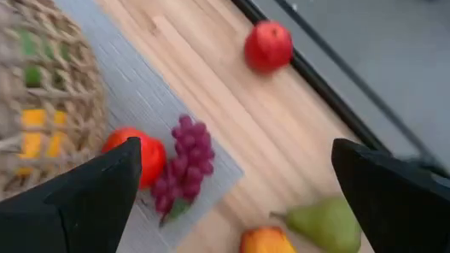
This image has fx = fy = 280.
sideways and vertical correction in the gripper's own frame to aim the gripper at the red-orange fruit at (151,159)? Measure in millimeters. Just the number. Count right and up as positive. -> [-84, -119]
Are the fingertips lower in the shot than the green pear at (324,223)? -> no
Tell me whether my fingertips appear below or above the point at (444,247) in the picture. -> above
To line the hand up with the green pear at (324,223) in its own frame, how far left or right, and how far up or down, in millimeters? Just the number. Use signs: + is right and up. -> [+124, -205]
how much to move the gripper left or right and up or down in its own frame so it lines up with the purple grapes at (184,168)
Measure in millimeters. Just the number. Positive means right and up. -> [-49, -142]
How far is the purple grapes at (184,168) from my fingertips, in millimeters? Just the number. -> 245
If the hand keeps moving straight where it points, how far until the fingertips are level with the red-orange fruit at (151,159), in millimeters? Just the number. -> 179
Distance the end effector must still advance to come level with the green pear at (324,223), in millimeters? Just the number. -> 169
